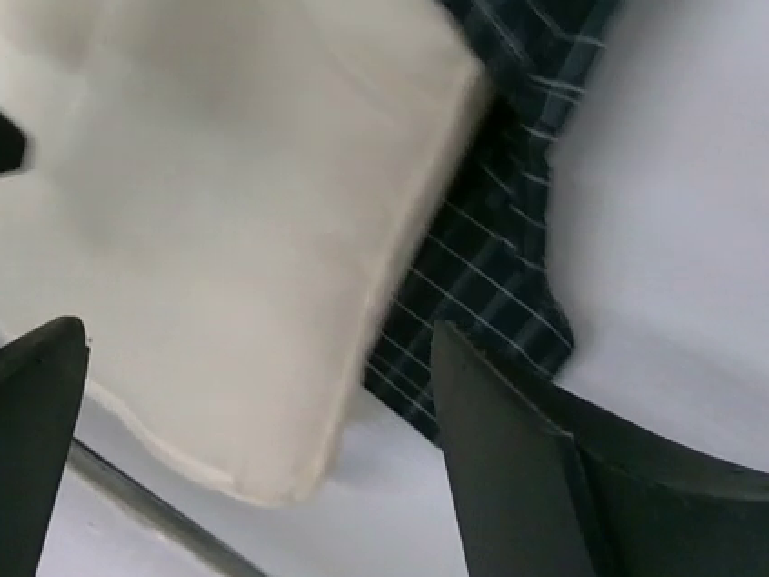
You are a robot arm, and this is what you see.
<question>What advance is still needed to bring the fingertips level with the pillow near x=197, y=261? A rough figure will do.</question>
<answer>10 cm.</answer>
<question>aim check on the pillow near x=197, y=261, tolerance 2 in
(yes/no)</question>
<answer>No.</answer>
